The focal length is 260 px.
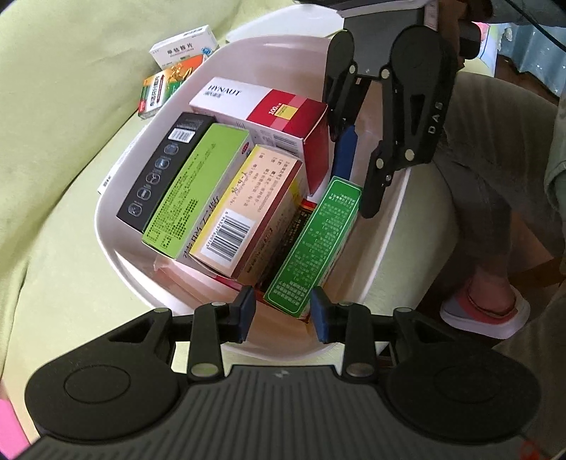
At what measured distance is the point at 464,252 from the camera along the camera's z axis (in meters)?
0.422

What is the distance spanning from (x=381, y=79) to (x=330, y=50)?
0.226 ft

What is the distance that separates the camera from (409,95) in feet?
0.416

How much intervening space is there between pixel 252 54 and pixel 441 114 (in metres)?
0.240

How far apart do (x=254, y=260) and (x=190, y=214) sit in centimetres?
6.0

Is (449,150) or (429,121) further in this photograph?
(449,150)

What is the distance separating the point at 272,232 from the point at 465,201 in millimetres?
324

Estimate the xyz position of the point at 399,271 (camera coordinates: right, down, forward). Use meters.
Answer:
(0.127, 0.043, 0.276)

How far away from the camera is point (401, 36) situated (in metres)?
0.115

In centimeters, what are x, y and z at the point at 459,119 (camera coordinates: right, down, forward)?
(22.9, -15.0, 27.1)

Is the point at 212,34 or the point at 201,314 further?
the point at 212,34

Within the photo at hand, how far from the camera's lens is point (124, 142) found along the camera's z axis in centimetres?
41.0

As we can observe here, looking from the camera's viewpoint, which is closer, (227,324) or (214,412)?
(214,412)

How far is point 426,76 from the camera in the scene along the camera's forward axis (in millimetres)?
110

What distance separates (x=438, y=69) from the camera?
102 millimetres

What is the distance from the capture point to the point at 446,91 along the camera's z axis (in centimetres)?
11.0

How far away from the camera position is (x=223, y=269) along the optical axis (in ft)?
0.584
